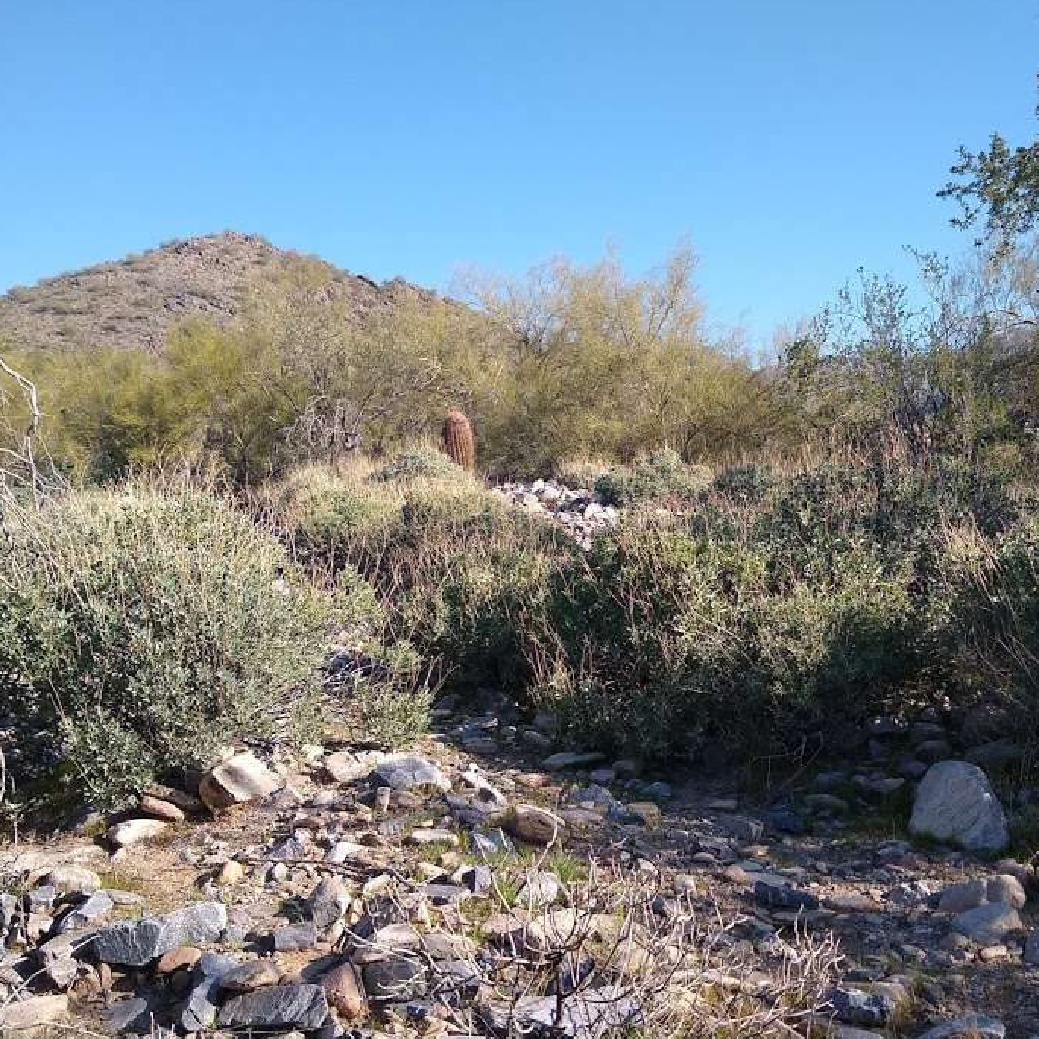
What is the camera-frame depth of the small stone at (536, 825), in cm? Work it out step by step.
Edge pixels: (508, 816), (561, 832)
Actual span across the view ≈ 25.9 cm
Span in the image = sqrt((561 - 508)^2 + (832 - 816)^2) = 55 px
Focal length ≈ 1100 px
Depth = focal length * actual span / span in the image = 1100 * 25.9 / 55 = 518.0 cm
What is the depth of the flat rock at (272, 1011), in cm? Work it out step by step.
Edge pixels: (219, 1011), (328, 1013)
Actual span across the view ≈ 33.5 cm
Span in the image = sqrt((328 - 219)^2 + (1013 - 1011)^2) = 109 px
Depth = focal length * actual span / span in the image = 1100 * 33.5 / 109 = 338.1 cm
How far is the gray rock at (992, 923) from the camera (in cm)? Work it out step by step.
Edge pixels: (959, 933), (1018, 908)
Actual span across the view ≈ 23.9 cm
Span in the image = sqrt((1018 - 959)^2 + (933 - 908)^2) = 64 px
Depth = focal length * actual span / span in the image = 1100 * 23.9 / 64 = 410.8 cm
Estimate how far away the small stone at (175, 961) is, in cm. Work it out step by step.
Edge pixels: (154, 967), (201, 952)
Actual span across the view ≈ 16.9 cm
Span in the image = sqrt((201 - 154)^2 + (967 - 952)^2) = 49 px
Depth = focal length * actual span / span in the image = 1100 * 16.9 / 49 = 379.4 cm
